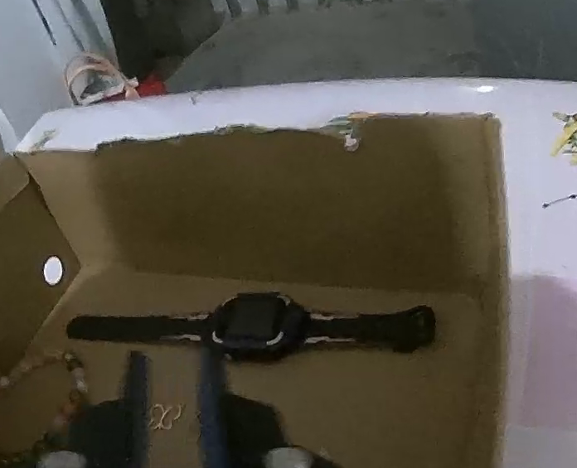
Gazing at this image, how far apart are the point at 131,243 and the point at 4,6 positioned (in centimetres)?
116.8

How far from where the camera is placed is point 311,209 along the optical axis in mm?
262

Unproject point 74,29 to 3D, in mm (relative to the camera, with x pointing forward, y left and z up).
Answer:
(1244, 568, 578)

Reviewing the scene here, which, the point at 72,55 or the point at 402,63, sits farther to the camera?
the point at 402,63

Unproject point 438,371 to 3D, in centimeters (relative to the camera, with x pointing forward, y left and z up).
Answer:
(24.2, -7.7, -6.7)

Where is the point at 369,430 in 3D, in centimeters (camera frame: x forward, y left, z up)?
(22.7, -4.1, -9.1)

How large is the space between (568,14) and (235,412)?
1.033 metres

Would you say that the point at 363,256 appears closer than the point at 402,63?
Yes

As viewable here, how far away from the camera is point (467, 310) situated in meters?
0.262

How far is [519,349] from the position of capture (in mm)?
242

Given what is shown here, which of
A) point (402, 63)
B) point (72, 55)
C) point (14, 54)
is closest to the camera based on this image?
point (14, 54)

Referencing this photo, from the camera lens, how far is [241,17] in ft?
7.387

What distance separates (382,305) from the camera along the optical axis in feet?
0.915

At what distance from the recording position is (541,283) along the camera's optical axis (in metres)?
0.267

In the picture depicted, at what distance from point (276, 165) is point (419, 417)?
5.52 inches

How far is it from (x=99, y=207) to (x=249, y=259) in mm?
102

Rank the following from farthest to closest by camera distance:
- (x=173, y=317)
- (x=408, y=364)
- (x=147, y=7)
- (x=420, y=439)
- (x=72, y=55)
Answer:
(x=147, y=7) → (x=72, y=55) → (x=173, y=317) → (x=408, y=364) → (x=420, y=439)

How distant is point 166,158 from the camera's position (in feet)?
0.871

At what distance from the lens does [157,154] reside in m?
0.266

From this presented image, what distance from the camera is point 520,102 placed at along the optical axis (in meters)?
0.400

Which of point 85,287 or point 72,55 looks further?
point 72,55

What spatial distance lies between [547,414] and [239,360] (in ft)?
0.545

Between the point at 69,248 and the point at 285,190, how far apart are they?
0.184 metres
